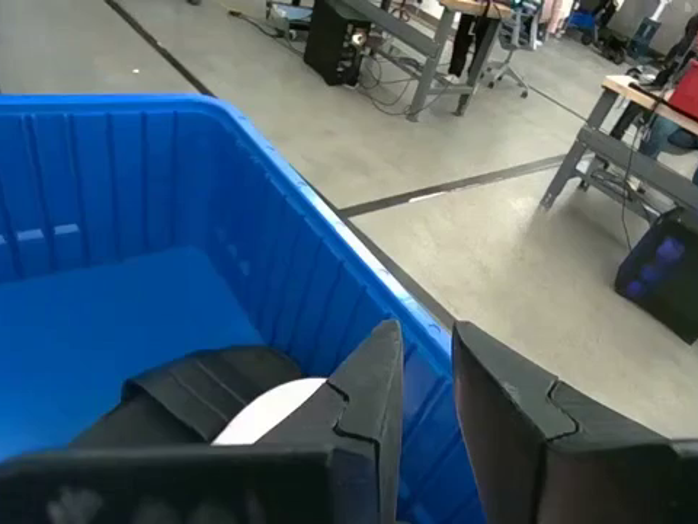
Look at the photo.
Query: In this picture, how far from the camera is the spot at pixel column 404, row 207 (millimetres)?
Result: 2613 millimetres.
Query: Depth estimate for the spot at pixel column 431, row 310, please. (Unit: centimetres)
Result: 202.0 centimetres.
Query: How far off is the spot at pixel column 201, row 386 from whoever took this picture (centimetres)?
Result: 42.3 centimetres.
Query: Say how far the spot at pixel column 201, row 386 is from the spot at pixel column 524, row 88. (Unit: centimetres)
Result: 515.0 centimetres.
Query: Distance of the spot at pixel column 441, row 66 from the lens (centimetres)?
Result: 361.9 centimetres.
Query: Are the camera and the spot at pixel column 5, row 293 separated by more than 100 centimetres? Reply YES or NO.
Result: NO.
